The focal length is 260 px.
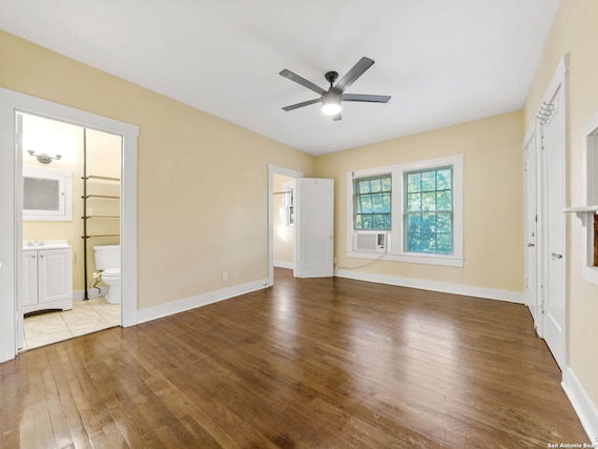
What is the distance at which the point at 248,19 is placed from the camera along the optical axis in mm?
2008

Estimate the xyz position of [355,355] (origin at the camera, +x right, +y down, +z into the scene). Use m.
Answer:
(0.49, 1.12, 2.21)

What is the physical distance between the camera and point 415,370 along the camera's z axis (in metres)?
1.98

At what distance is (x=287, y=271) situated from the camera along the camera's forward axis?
20.3 feet

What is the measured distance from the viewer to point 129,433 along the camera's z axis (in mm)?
1420

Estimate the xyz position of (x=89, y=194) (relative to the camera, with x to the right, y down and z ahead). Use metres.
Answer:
(-3.21, -0.47, 4.02)

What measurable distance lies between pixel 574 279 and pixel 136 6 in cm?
355

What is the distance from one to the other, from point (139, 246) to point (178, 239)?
1.52 feet

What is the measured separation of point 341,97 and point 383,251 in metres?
3.08

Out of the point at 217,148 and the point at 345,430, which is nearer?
the point at 345,430

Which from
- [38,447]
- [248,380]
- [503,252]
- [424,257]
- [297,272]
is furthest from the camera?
[297,272]

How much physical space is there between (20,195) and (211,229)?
1902mm

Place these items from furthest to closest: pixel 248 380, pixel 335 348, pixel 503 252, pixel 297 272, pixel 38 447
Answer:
pixel 297 272 → pixel 503 252 → pixel 335 348 → pixel 248 380 → pixel 38 447

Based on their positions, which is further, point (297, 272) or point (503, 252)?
point (297, 272)

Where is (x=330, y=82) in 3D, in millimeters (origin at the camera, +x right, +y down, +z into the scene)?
(330, -1481, 2701)

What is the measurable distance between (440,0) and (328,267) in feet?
14.5

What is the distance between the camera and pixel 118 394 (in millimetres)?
1743

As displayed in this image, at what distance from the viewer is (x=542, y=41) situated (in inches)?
86.9

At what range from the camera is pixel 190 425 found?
148cm

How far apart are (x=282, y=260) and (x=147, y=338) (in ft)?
14.7

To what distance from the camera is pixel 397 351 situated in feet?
7.46

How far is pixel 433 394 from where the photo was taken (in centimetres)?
170

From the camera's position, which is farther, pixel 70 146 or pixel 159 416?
pixel 70 146
